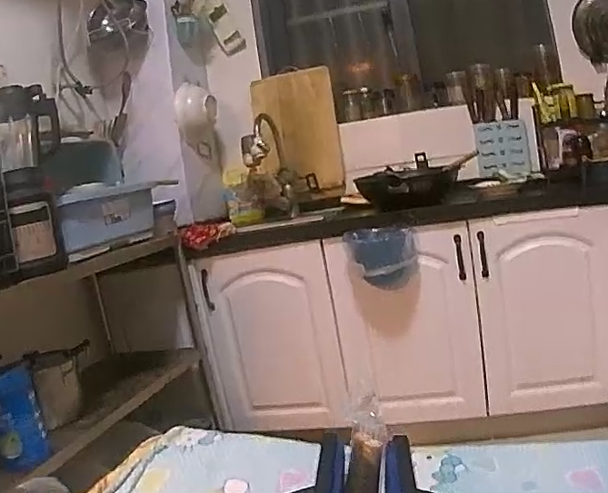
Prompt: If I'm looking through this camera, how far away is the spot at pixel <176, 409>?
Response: 1.68m.

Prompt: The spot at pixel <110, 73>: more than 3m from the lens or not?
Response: No.

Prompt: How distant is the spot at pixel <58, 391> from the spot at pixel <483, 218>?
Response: 1.14m.

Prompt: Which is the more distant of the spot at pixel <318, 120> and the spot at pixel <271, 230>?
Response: The spot at pixel <318, 120>.

